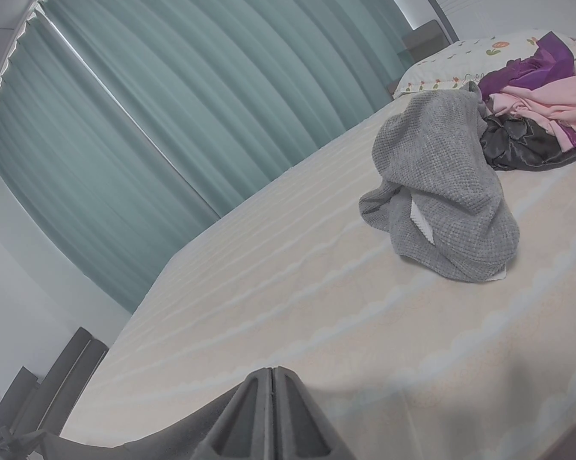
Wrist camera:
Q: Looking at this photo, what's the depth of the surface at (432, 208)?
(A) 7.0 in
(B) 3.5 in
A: A
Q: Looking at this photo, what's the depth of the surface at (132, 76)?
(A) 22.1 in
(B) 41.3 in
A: B
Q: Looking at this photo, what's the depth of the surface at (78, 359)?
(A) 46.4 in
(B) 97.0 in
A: A
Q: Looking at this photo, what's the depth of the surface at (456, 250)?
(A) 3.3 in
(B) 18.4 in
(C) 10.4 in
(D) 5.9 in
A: D
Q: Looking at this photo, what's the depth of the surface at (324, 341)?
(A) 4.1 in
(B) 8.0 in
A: B
